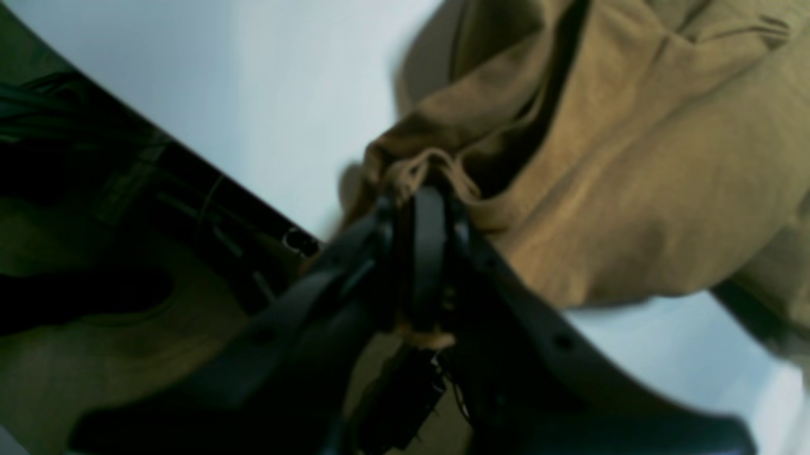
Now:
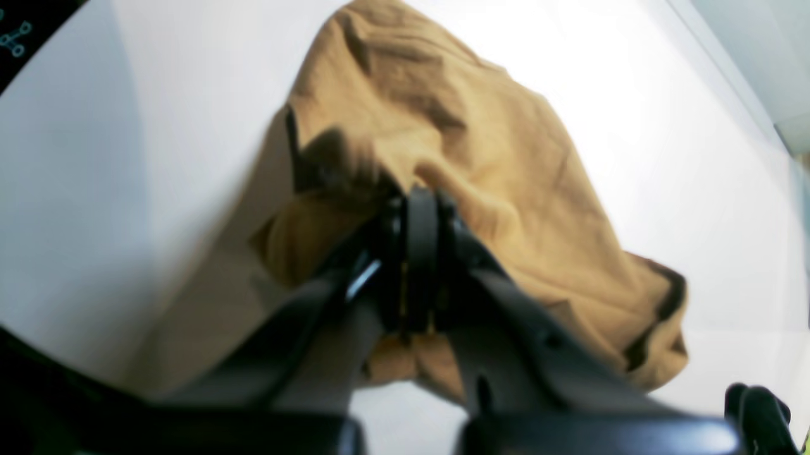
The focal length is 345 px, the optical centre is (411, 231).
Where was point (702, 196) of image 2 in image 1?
out of view
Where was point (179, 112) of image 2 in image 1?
out of view
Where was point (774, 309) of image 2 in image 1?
out of view
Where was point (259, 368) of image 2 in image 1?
on the gripper
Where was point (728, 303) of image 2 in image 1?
out of view
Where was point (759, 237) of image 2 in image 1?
out of view
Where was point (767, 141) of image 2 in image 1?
out of view
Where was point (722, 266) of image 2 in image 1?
out of view
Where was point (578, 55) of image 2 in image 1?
out of view
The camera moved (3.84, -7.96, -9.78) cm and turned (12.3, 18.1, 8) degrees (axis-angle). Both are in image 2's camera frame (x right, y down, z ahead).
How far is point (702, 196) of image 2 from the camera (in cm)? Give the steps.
In image 1: out of view, so can't triangulate
Estimated depth ≈ 45.6 cm
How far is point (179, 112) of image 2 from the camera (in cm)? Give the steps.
In image 1: out of view, so can't triangulate
Estimated depth ≈ 22.4 cm
